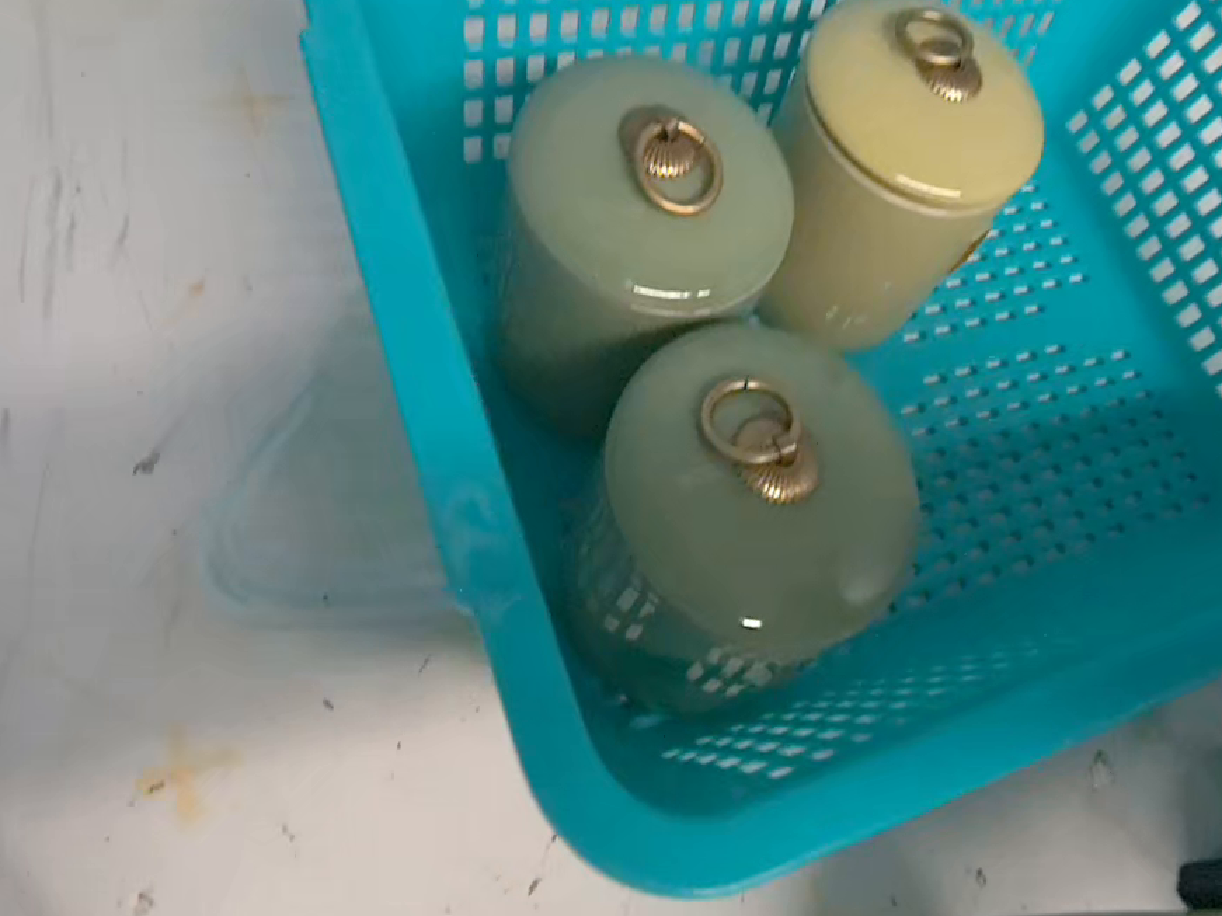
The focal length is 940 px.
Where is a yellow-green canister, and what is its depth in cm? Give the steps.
Position in the image: (651, 201)
Endpoints: (519, 118), (695, 324)
Size in pixels = √((695 − 519)² + (324 − 118)²) = 271 px
Actual size ≈ 7.0 cm
Distance = focal length × actual size ÷ size in pixels = 940 × 7.0 ÷ 271 = 24.3 cm
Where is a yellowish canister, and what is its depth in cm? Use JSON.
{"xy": [912, 131], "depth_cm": 28.3}
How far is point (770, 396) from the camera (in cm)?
22.8
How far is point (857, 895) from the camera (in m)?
0.28
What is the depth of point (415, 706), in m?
0.28
